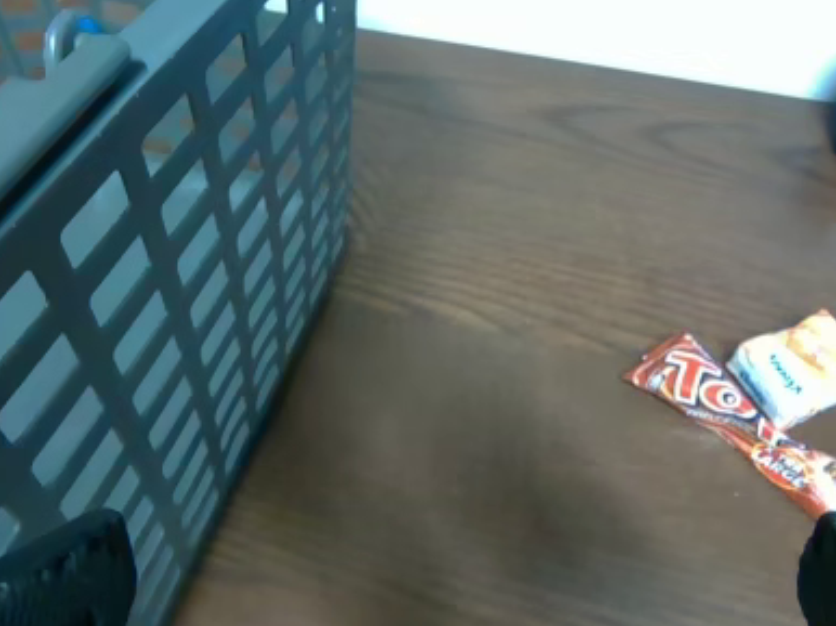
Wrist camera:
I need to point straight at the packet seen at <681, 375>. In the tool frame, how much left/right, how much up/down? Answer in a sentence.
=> It's 5.0 inches right and 5.8 inches down in the gripper's frame.
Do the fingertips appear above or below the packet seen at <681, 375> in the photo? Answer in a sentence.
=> The fingertips appear below the packet seen at <681, 375> in the photo.
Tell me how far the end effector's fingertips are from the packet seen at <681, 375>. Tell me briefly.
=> I estimate 13.4 inches.
